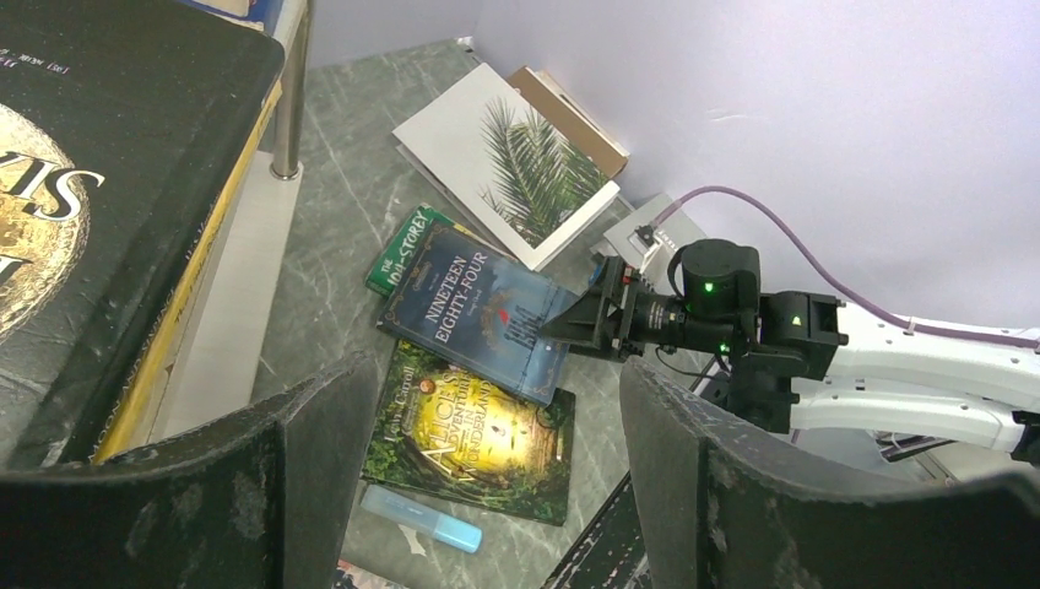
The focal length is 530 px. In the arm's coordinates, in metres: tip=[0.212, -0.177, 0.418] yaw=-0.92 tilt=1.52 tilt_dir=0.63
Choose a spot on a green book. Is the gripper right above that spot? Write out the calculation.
Green book: pixel (471, 447)
Spot straight below the gripper: (457, 410)
Gap right in the picture ≈ 0.114 m
Gap up in the picture ≈ 0.123 m (measured in the arm's xy plane; from this camera angle, the point appears below the landing spot)
Picture right, in the arm's axes = (cos(yaw), sin(yaw)) = (cos(-0.92), sin(-0.92)) = (0.606, -0.796)
Picture up, in the arm's axes = (-sin(yaw), cos(yaw)) = (0.796, 0.606)
Move = gap right · picture right + gap up · picture up = 0.114 · (0.606, -0.796) + 0.123 · (0.796, 0.606) = (0.167, -0.016) m
Target = tip + move = (0.212, -0.177) + (0.167, -0.016) = (0.379, -0.193) m
Length of the move = √(0.167² + (-0.016)²) = 0.168 m
Lined up (within 0.02 m)? 0.168 ≥ 0.02, so no
